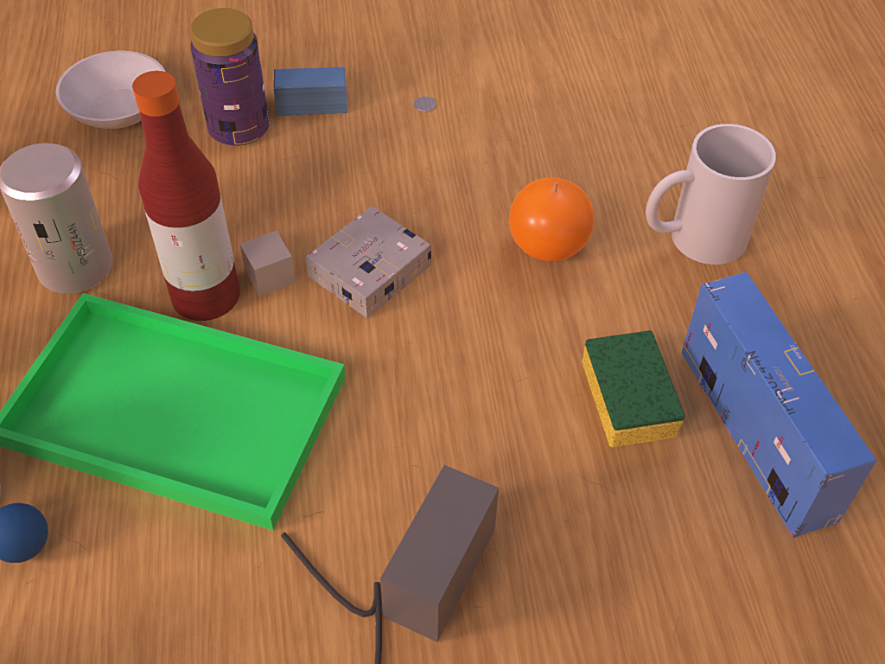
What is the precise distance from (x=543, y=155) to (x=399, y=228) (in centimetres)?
18.9

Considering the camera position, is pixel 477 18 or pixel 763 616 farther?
pixel 477 18

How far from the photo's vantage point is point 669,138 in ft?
3.58

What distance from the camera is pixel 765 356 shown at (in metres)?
0.81

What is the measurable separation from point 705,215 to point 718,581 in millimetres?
321

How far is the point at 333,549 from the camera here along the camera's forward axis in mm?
809

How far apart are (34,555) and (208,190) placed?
0.30 metres

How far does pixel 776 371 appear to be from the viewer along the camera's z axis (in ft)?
2.63

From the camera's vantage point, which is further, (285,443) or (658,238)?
(658,238)

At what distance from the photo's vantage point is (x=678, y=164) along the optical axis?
3.508 feet

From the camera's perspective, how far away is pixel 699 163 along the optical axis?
91.9 cm

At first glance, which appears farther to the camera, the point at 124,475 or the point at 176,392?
the point at 176,392

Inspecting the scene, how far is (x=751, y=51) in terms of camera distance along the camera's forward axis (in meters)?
1.18

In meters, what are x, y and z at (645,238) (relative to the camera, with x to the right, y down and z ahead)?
(0.186, -0.086, 1.008)

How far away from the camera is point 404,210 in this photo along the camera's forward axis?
1.03 meters

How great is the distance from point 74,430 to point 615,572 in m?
0.43

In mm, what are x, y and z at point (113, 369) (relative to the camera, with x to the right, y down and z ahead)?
(-272, 31, 905)

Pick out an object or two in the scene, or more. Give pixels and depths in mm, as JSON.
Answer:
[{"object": "ball", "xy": [22, 533], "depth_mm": 773}, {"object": "can", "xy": [56, 217], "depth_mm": 885}]
